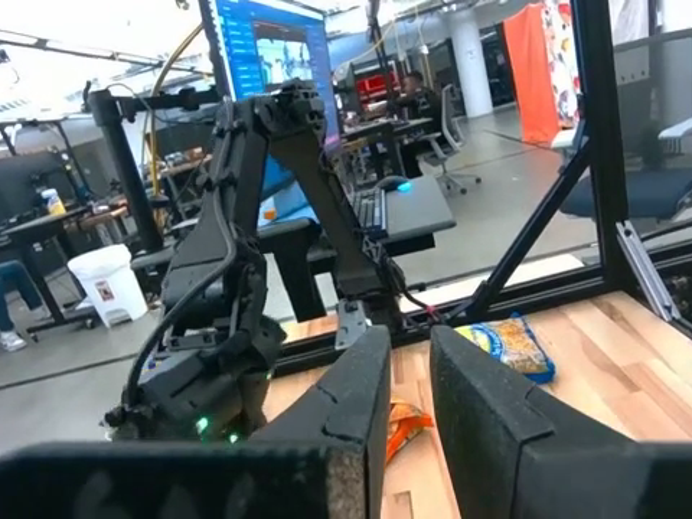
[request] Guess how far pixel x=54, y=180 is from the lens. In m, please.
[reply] approximately 4.46 metres
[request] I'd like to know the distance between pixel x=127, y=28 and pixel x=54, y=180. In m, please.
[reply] approximately 1.63 metres
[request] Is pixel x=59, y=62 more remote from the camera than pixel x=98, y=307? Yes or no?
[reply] yes
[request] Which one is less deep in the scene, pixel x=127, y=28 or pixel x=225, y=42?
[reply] pixel x=225, y=42
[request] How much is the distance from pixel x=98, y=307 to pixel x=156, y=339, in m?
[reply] approximately 4.08 metres
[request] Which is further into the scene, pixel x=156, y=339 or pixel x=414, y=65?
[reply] pixel x=414, y=65
